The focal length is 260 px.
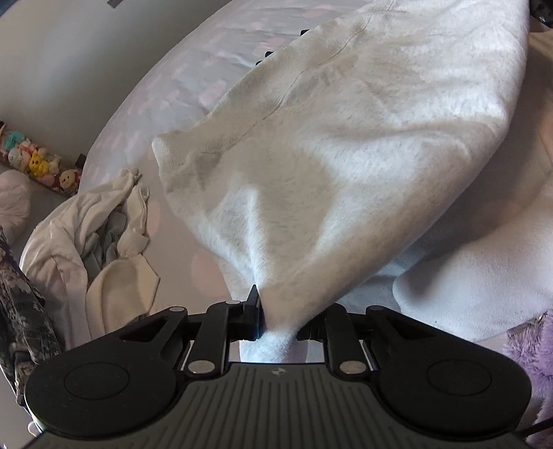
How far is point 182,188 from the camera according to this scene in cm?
25.7

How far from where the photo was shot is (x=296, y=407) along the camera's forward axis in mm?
47

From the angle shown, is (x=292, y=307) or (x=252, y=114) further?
(x=252, y=114)

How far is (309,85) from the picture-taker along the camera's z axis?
239mm

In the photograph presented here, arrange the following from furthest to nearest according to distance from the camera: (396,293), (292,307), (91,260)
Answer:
(91,260) → (396,293) → (292,307)

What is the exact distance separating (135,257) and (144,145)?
296mm

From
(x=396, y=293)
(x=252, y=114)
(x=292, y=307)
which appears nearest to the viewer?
(x=292, y=307)

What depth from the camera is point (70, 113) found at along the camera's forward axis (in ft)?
4.362

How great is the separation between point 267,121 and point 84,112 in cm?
201.7

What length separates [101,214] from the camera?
34.9 cm

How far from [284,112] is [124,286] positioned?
11.73 inches

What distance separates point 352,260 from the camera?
4.21 inches

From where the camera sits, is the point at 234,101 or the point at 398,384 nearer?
the point at 398,384

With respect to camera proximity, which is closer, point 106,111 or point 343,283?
point 343,283

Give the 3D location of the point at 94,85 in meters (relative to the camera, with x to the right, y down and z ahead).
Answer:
(-1.349, -1.071, 1.308)

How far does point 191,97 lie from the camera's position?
1.541 ft

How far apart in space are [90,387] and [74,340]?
30.4 cm

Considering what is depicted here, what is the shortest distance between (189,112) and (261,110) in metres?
0.252

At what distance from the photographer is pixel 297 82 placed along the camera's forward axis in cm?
24.8

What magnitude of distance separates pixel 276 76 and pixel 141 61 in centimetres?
183.7

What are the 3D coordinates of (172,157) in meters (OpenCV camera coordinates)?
(-0.120, -0.085, 0.270)

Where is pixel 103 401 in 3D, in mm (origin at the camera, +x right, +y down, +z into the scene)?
(-40, 39, 39)

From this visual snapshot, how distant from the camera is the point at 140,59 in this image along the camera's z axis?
53.92 inches
